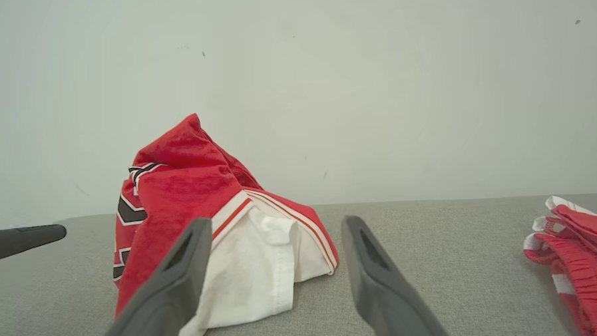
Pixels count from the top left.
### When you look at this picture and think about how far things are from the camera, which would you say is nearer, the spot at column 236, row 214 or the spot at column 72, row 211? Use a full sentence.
In the depth comparison of the spot at column 236, row 214 and the spot at column 72, row 211, the closer one is the spot at column 236, row 214.

